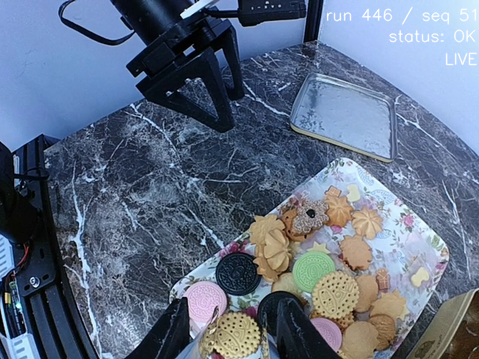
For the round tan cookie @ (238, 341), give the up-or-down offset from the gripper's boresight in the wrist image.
Target offset 14.0 centimetres down.
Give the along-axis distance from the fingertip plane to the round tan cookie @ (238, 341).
I'd say 6.1 centimetres.
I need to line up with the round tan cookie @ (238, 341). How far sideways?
0.5 centimetres right, more or less.
